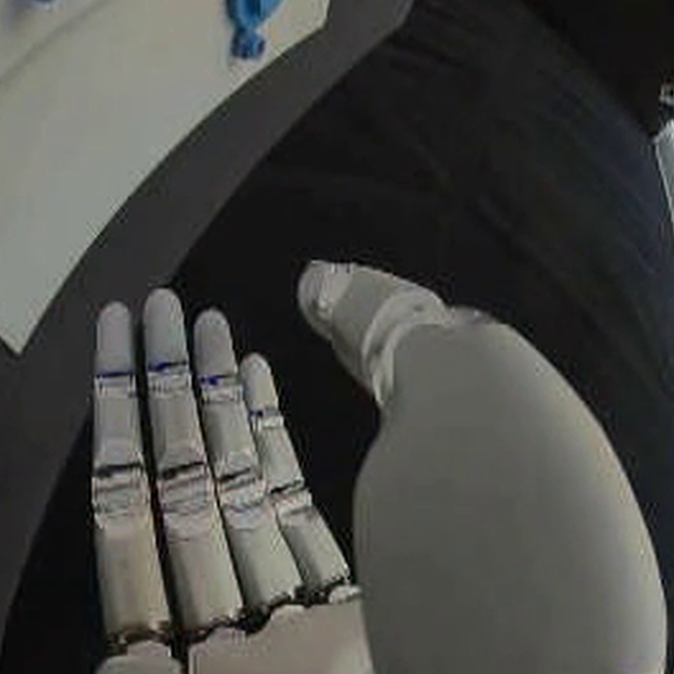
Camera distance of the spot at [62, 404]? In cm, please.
22.3 cm
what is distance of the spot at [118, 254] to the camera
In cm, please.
23.6 cm
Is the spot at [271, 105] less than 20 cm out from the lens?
nope
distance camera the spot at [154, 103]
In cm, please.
19.4 cm
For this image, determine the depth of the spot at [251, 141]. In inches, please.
14.4 in
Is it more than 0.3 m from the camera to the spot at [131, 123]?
nope
